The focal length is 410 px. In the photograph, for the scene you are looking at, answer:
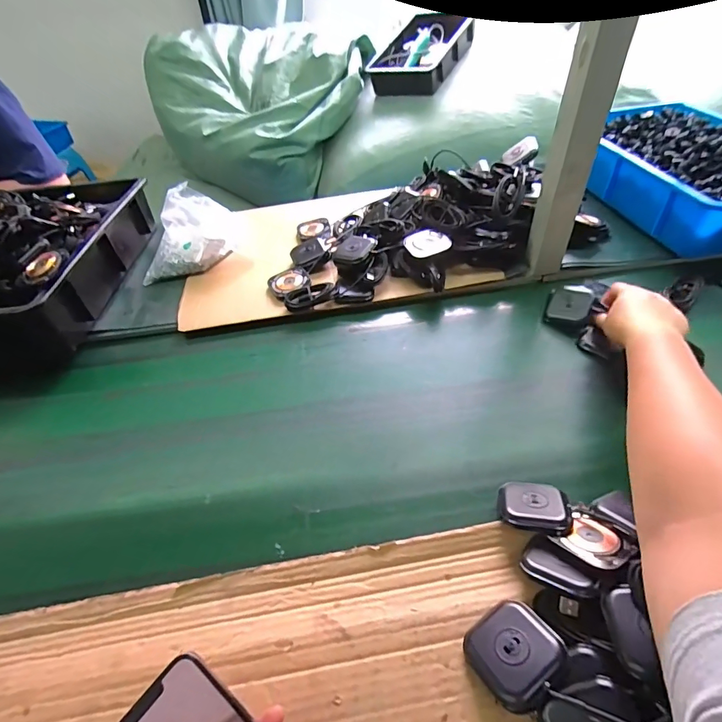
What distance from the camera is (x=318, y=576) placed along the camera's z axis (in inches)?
14.25

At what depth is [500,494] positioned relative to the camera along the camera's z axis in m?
0.390

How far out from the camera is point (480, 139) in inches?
54.80

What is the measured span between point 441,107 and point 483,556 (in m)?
1.560

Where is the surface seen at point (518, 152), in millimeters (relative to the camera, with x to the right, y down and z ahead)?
(256, -339, 667)

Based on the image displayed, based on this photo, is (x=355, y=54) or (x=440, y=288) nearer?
(x=440, y=288)

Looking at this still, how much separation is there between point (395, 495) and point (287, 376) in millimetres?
222

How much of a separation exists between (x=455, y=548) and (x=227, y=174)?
4.973 ft

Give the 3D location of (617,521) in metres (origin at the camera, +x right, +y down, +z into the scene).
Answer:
(0.217, 0.136, 0.348)

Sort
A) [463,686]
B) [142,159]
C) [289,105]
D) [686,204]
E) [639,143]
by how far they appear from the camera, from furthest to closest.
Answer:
[142,159], [289,105], [639,143], [686,204], [463,686]

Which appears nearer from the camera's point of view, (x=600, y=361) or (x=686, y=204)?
(x=600, y=361)

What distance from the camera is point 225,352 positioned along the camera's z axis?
0.578m

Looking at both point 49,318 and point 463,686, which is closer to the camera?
point 463,686

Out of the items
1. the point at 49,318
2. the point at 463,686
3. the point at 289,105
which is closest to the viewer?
the point at 463,686

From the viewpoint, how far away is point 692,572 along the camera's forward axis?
0.729 feet

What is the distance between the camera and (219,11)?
1.816 meters

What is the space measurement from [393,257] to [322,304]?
0.456 feet

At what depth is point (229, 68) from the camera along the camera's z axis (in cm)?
150.7

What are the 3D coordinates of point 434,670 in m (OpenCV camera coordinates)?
(0.054, 0.228, 0.303)

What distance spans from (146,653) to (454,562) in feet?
0.853

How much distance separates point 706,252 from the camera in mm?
588

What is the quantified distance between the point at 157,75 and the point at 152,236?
3.630 feet

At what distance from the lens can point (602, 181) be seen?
0.724 metres
